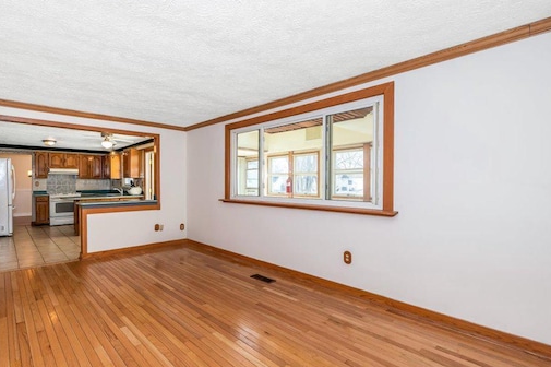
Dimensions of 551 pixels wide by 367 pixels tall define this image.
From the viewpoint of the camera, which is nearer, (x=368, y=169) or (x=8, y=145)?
(x=368, y=169)

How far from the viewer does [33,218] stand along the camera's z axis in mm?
7329

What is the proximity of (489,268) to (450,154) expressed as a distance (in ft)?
3.18

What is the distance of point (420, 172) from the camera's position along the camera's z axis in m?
2.80

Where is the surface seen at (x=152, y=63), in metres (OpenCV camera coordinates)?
(-1.18, -1.13, 2.63)

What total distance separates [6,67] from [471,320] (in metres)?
4.80

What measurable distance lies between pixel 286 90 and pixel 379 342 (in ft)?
9.17

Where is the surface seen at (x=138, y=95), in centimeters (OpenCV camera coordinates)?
(-179, -113, 356)

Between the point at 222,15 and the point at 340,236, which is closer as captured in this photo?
the point at 222,15

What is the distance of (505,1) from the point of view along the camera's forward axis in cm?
196

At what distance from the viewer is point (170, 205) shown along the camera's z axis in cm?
546

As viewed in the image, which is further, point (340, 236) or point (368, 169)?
point (368, 169)

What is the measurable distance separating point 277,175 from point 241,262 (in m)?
1.81

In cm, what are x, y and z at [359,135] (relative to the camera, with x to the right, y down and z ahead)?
(134, -77, 482)

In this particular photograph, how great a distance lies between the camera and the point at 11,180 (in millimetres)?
6071

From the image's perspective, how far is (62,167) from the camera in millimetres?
7810

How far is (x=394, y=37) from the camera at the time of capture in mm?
2356

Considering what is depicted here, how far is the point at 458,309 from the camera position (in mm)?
2576

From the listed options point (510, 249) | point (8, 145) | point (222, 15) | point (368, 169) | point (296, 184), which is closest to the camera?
point (222, 15)

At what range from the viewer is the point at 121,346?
202 cm

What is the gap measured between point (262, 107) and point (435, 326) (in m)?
3.25

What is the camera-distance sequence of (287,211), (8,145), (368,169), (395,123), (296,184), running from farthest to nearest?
(8,145) > (296,184) > (368,169) > (287,211) > (395,123)

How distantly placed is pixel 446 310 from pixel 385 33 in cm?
237
